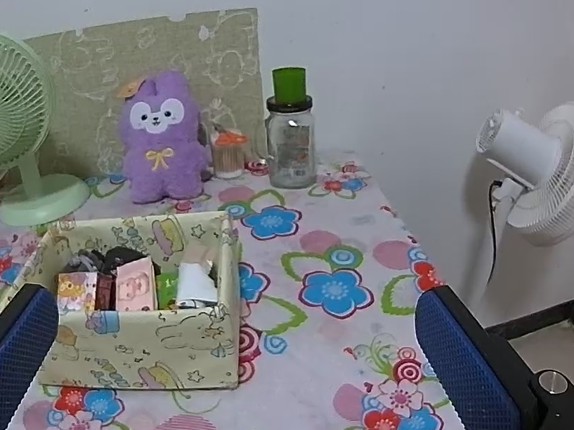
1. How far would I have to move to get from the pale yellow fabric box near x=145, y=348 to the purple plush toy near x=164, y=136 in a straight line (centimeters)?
I'd say 41.3 cm.
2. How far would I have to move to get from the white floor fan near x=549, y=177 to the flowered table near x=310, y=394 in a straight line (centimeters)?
I'd say 61.7 cm.
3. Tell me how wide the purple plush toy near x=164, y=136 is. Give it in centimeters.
Looks like 13.4 cm.
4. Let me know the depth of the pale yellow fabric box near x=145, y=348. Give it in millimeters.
That's 314 mm.
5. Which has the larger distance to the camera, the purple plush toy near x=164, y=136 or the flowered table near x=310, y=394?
I think the purple plush toy.
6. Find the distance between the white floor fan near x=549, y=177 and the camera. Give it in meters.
It's about 0.635 m away.
